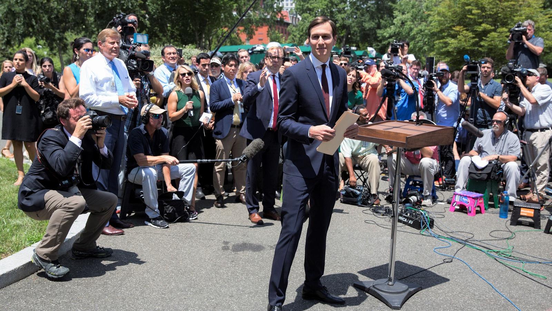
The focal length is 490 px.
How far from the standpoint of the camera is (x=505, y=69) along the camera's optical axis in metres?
8.12

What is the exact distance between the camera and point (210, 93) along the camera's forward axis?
25.0ft

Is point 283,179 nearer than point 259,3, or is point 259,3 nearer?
point 283,179

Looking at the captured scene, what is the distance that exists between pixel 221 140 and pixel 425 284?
4.03 metres

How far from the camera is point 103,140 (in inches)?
193

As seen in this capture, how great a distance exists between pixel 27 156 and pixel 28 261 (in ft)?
21.7

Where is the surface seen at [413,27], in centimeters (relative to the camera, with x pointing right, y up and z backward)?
(1293, 1196, -4606)

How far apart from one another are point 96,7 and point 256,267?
2968 cm

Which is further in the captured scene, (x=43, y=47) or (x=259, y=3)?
(x=259, y=3)

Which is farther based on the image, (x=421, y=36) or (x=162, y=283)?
(x=421, y=36)

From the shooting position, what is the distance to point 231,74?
25.3 ft

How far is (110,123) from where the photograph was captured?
15.6 ft

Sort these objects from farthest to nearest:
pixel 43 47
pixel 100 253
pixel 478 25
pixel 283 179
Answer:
pixel 43 47
pixel 478 25
pixel 100 253
pixel 283 179

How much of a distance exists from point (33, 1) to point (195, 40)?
12.3 metres

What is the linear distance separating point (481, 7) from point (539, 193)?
22.1 m

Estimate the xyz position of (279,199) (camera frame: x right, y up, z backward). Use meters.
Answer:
(0.05, -0.73, -8.10)

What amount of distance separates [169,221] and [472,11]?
25.8m

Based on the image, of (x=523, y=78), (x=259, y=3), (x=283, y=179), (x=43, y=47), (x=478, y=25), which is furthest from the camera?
(x=259, y=3)

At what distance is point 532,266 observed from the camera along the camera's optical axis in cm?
511

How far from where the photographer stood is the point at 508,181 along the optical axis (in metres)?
7.94

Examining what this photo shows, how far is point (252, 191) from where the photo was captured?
658 centimetres

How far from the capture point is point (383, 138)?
13.0ft

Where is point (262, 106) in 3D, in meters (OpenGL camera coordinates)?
(-0.18, 0.66, -6.66)
